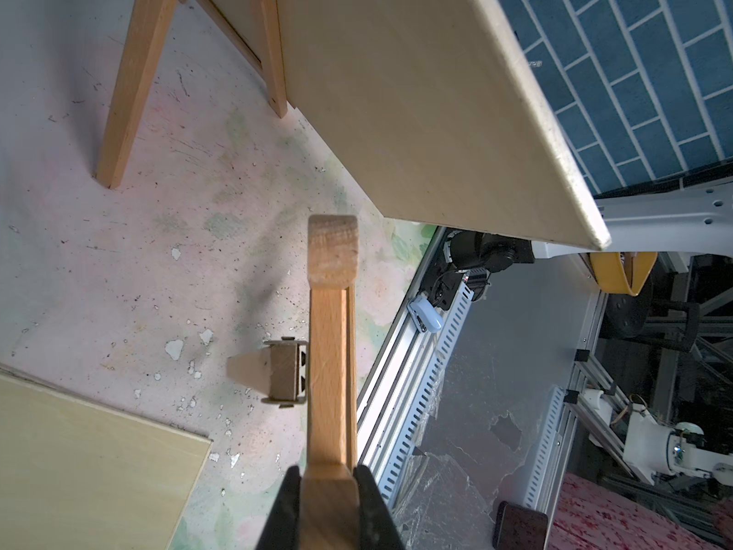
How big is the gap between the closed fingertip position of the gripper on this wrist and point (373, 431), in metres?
0.402

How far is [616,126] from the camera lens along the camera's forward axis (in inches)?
25.41

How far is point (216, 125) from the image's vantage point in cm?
36.3

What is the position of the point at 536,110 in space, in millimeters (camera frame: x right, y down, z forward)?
(73, -67, 151)

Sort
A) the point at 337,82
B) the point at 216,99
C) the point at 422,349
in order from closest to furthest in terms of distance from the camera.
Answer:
the point at 337,82
the point at 216,99
the point at 422,349

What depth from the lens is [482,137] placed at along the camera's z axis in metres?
0.189

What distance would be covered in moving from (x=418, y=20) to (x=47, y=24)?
0.378m

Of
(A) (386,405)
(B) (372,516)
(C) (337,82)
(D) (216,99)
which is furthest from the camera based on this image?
(A) (386,405)

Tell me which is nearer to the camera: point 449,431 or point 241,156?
point 241,156

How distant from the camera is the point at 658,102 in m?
0.595

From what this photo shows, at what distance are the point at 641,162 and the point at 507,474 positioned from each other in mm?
618

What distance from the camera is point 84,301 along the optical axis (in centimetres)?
27.1

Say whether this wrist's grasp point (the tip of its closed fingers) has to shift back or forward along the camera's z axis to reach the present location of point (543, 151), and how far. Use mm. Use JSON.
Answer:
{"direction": "forward", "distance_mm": 73}

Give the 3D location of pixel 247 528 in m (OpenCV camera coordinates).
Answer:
(-0.143, 0.286, 0.339)

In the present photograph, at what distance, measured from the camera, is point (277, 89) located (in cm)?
34.4

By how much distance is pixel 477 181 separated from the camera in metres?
0.229

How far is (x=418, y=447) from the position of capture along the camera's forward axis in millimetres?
498

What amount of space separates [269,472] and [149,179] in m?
0.353

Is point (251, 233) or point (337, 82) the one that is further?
point (251, 233)

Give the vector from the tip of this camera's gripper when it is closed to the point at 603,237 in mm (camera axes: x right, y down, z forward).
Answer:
(138, -74, 94)

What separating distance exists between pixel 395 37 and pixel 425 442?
510 mm

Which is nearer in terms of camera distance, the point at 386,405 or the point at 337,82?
the point at 337,82

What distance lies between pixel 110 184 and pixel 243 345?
0.689 feet

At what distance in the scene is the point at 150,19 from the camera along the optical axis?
19.6 centimetres

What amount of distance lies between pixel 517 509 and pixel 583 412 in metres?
0.286

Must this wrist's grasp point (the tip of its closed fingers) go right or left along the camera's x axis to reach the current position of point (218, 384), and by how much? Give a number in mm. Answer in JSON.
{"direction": "left", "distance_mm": 162}

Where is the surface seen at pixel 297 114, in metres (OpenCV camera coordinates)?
(-0.099, -0.205, 0.428)
